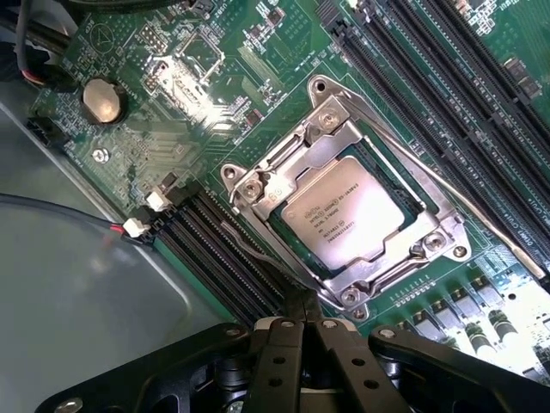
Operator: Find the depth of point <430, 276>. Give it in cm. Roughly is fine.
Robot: 16 cm.
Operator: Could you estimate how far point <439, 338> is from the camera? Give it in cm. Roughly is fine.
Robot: 16 cm.
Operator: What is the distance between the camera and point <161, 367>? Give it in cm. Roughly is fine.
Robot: 9 cm.
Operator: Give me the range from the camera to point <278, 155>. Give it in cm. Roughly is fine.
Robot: 15 cm.
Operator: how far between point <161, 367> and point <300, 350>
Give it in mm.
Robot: 37 mm.
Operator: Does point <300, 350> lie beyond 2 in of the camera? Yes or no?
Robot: Yes.
